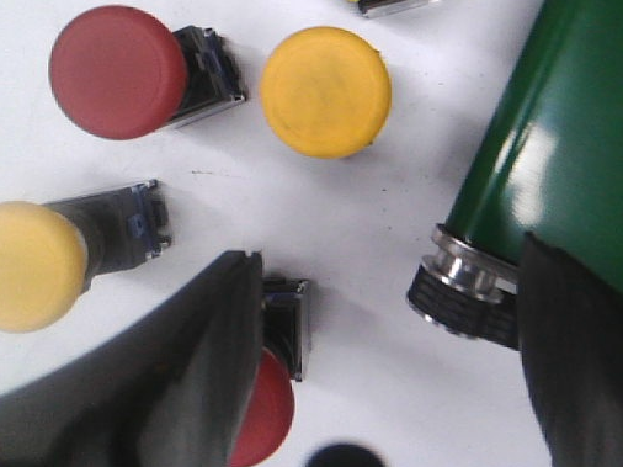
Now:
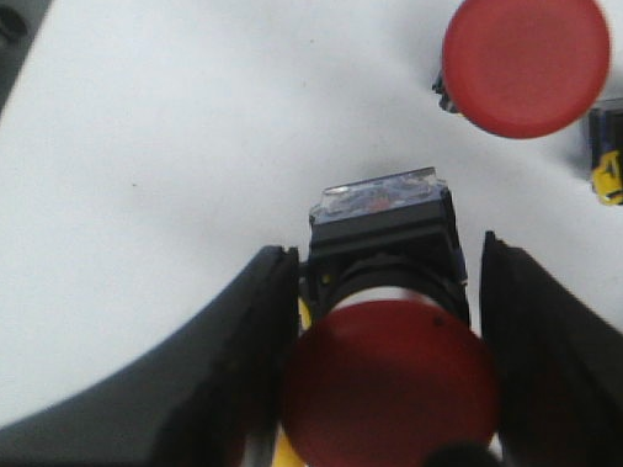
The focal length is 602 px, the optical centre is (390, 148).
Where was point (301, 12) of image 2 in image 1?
out of view
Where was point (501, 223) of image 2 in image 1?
hidden
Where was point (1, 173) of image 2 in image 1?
out of view
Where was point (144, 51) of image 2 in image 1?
out of view
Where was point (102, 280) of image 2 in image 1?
out of view
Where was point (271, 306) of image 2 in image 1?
on the gripper
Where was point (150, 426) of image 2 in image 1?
on the gripper
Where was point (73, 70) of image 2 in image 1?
out of view
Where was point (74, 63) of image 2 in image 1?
out of view
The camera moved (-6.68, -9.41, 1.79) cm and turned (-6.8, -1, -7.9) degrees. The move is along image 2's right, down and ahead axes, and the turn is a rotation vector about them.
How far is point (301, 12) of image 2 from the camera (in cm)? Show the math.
Same point in image 1: out of view, so can't triangulate
Depth by eye: about 21.0 cm
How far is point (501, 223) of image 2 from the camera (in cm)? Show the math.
Same point in image 1: hidden, so can't triangulate
Depth by eye: about 22.3 cm
